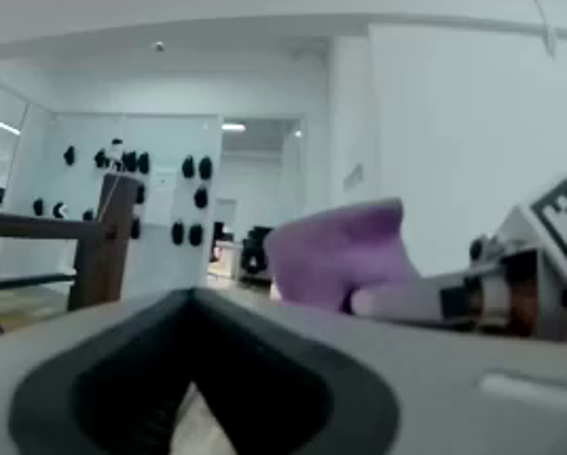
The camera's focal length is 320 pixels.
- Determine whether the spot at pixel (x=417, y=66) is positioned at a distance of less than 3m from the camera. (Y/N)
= Y.
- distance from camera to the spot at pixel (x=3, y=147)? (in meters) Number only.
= 3.63
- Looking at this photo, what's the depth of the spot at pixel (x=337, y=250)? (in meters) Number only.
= 0.26
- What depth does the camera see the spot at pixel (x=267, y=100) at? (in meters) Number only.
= 3.50
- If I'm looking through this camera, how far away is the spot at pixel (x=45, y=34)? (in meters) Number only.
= 1.44
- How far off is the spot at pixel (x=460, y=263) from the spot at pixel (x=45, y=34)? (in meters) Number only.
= 2.73
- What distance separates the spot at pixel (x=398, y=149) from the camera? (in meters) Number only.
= 1.50
